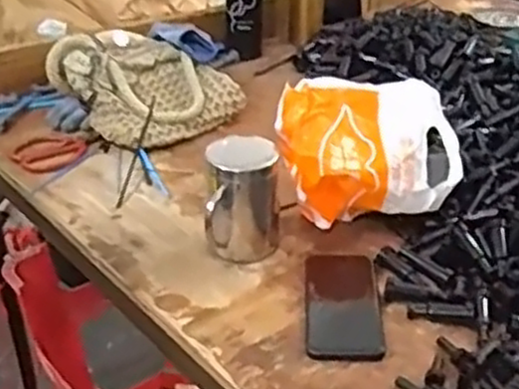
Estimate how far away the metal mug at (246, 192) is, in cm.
82.2
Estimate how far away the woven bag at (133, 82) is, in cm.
111.5
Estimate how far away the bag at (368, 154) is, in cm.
87.9
